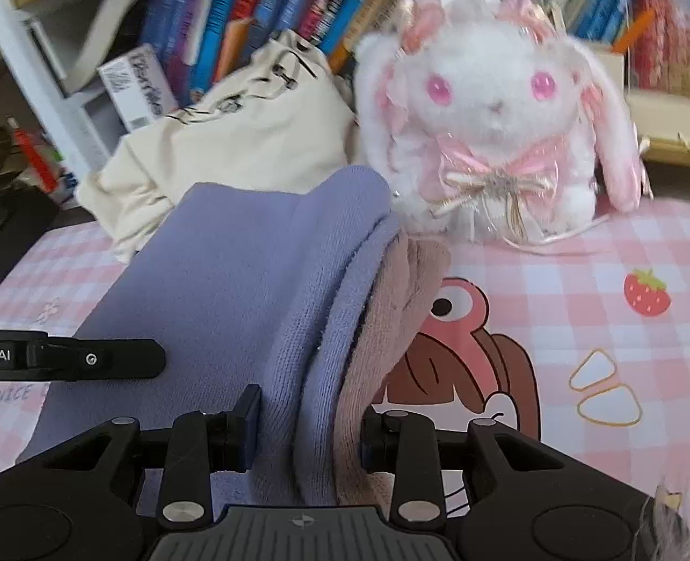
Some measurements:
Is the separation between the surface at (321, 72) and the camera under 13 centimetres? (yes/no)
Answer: no
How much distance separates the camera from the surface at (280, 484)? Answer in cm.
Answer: Roughly 10.6 centimetres from the viewpoint.
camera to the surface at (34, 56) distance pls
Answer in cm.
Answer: The surface at (34, 56) sits about 30.0 centimetres away.
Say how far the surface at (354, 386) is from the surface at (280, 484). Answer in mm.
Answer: Just about 37 millimetres.
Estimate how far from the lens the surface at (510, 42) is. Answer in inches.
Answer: Around 7.1 inches.
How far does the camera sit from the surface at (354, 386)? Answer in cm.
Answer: I'd say 10.9 centimetres.
